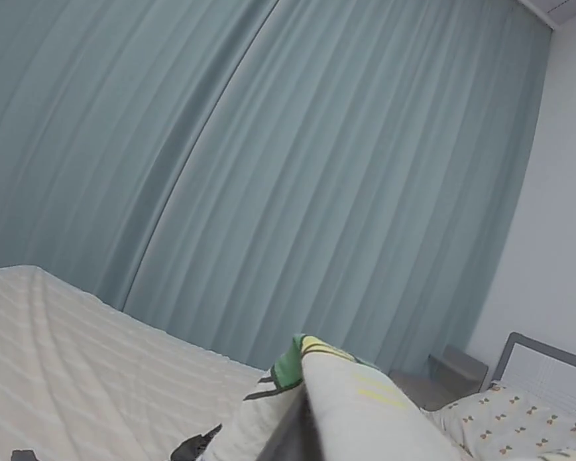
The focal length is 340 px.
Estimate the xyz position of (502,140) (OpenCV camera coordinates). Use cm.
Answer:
(120.6, -49.4, 166.1)

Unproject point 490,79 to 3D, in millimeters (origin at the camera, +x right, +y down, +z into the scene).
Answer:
(1157, -860, 1634)

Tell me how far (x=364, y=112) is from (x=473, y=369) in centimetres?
136.5

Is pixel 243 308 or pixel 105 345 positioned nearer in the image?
pixel 105 345

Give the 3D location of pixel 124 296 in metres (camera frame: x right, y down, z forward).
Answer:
(-0.702, 0.291, 1.429)

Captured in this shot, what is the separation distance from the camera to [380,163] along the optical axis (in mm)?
1560

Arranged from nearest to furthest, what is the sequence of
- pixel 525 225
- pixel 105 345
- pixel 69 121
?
pixel 105 345 → pixel 69 121 → pixel 525 225

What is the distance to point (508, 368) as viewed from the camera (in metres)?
1.310

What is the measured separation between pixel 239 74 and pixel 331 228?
0.808 m

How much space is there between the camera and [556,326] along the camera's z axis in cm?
117.4

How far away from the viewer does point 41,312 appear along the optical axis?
883mm

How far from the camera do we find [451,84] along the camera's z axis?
1.597m

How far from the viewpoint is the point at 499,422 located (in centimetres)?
101.8

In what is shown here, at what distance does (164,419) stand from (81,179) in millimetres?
1105

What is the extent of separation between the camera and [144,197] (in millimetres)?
1423

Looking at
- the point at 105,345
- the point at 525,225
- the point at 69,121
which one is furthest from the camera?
the point at 525,225

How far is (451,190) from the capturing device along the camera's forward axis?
64.15 inches

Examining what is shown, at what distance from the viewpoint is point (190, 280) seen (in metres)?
1.468

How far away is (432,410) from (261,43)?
1.788 metres

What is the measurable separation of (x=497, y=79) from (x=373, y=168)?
99.7cm

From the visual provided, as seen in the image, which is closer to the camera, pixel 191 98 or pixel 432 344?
pixel 191 98

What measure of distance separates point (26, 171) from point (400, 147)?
1741mm

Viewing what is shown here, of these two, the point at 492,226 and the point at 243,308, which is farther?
the point at 492,226
